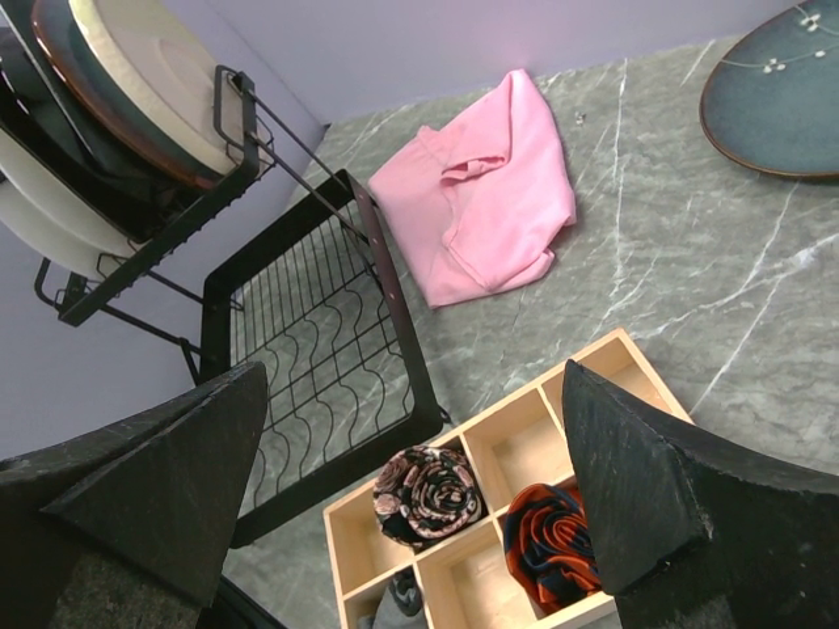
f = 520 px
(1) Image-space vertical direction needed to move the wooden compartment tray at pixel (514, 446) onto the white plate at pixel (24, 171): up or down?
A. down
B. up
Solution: B
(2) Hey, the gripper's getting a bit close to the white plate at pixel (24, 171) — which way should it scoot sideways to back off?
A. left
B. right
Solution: B
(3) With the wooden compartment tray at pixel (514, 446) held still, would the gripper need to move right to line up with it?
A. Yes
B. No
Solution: A
